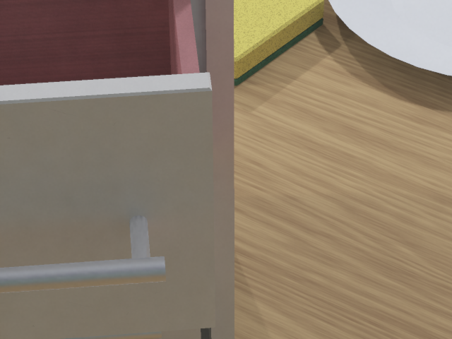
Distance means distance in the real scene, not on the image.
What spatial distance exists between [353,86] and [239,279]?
8.32 inches

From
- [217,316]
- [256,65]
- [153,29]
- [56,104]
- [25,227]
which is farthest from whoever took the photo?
[256,65]

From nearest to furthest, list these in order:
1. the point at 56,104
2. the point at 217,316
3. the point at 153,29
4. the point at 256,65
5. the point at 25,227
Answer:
the point at 56,104
the point at 25,227
the point at 153,29
the point at 217,316
the point at 256,65

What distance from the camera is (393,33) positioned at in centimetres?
121.7

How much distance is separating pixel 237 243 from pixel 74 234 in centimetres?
35.7

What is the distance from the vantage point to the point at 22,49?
845 mm

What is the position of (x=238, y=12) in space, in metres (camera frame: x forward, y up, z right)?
(1.213, 0.118, 0.009)

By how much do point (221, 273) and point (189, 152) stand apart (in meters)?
0.245

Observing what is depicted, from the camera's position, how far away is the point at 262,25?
1201mm

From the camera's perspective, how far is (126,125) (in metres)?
0.682

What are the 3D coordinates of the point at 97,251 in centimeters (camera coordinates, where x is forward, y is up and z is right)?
(73.2, -3.7, -5.8)

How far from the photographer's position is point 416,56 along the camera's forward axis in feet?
3.898

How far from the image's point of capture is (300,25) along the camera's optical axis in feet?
3.995

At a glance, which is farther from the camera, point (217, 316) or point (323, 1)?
point (323, 1)

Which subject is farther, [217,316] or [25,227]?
[217,316]

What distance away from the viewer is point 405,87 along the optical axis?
1.188m

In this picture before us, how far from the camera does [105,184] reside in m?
0.704

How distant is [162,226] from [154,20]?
0.155 metres

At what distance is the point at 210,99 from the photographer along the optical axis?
677 mm

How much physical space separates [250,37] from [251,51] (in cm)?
1.4

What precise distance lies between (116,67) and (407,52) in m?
0.385

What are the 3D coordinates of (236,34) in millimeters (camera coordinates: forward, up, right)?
(1193, 99, 8)
